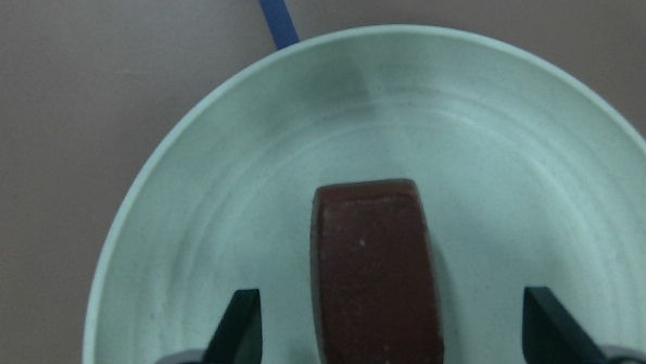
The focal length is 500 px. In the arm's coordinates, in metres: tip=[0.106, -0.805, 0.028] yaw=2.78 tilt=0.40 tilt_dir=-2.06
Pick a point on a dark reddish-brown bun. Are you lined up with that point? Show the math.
Dark reddish-brown bun: at (377, 275)
Where the gripper would land: (389, 306)
Gap right in the image ≈ -0.007 m
Gap up in the image ≈ 0.010 m
Image right, in the arm's axes = (cos(yaw), sin(yaw)) = (cos(2.78), sin(2.78)) = (-0.935, 0.354)
Image up, in the arm's axes = (-sin(yaw), cos(yaw)) = (-0.354, -0.935)
Move = gap right × image right + gap up × image up = -0.007 × (-0.935, 0.354) + 0.010 × (-0.354, -0.935) = (0.003, -0.012) m
New position = tip + move = (0.106, -0.805) + (0.003, -0.012) = (0.109, -0.817) m
Distance to move = √(0.003² + (-0.012)²) = 0.012 m
Lined up (within 0.02 m)? 0.012 < 0.02, so yes
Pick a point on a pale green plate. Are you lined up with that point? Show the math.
Pale green plate: at (489, 147)
Where the gripper would land: (389, 306)
Gap right in the image ≈ 0.041 m
Gap up in the image ≈ 0.056 m
Image right, in the arm's axes = (cos(yaw), sin(yaw)) = (cos(2.78), sin(2.78)) = (-0.935, 0.354)
Image up, in the arm's axes = (-sin(yaw), cos(yaw)) = (-0.354, -0.935)
Move = gap right × image right + gap up × image up = 0.041 × (-0.935, 0.354) + 0.056 × (-0.354, -0.935) = (-0.058, -0.038) m
New position = tip + move = (0.106, -0.805) + (-0.058, -0.038) = (0.048, -0.843) m
Distance to move = √((-0.058)² + (-0.038)²) = 0.069 m
Lined up (within 0.02 m)? 0.069 ≥ 0.02, so no
